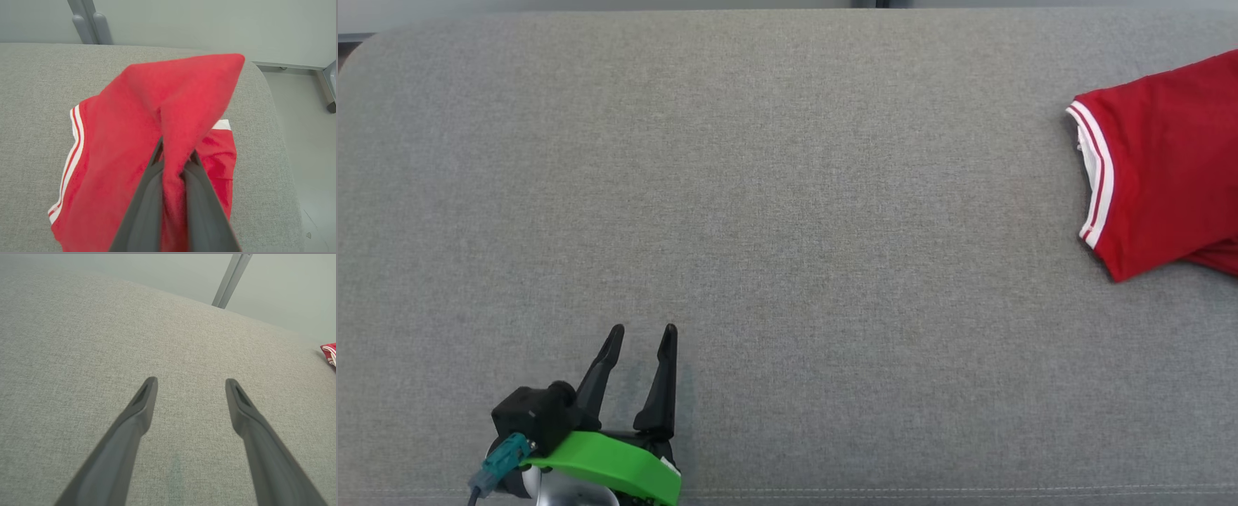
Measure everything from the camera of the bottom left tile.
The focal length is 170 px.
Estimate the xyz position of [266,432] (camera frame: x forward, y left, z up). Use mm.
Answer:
(69, -42, -22)

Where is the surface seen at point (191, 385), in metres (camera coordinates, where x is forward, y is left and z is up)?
(0.205, -0.028, -0.008)

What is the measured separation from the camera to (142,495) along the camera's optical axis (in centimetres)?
13.6

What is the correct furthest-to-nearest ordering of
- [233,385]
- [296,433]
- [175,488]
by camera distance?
[296,433] > [175,488] > [233,385]

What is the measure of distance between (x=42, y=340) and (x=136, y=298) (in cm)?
17.2

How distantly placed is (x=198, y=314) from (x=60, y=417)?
0.933 feet

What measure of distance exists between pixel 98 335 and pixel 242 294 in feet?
2.152

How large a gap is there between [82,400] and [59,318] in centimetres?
12.6

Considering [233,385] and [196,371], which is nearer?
[233,385]

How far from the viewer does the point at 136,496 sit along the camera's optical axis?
135 millimetres

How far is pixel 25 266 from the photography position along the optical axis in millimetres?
294

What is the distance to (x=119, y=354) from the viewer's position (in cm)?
21.0

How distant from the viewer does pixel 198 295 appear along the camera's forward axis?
0.671 m

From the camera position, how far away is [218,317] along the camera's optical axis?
1.139ft

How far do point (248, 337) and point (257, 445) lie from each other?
295 millimetres

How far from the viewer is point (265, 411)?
0.207 m

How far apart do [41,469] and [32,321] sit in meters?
0.170

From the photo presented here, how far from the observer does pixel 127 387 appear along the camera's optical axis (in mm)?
185

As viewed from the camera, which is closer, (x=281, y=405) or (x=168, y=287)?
(x=281, y=405)

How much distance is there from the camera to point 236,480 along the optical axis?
15.5 cm

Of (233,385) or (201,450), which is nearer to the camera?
(233,385)

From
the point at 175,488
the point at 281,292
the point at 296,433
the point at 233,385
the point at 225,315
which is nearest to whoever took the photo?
the point at 233,385

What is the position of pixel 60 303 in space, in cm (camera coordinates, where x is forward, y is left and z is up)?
(24.5, 14.7, 10.5)
